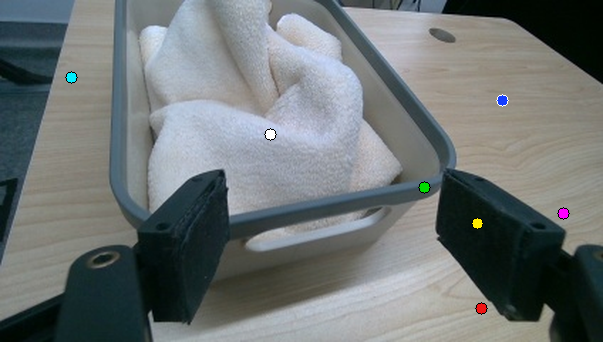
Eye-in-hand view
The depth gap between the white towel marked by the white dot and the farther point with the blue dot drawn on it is 23.8 cm.
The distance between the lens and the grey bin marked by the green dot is 16.8 cm.
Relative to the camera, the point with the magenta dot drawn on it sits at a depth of 30.6 cm.
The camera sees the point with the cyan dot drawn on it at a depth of 29.5 cm.
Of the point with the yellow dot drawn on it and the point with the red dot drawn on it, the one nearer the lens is the point with the yellow dot drawn on it.
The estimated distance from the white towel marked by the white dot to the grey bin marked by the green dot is 9.4 cm.
